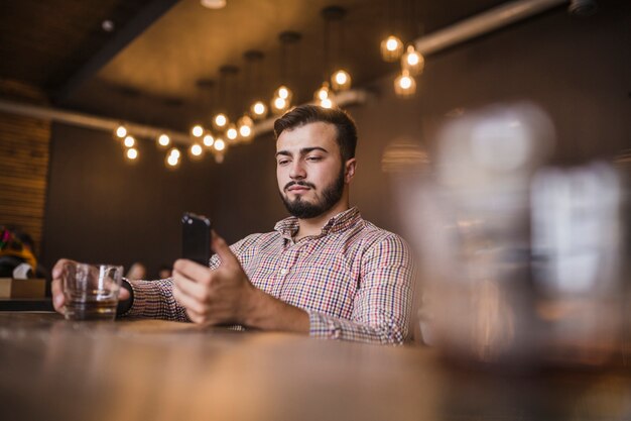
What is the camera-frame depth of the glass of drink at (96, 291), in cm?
93.7
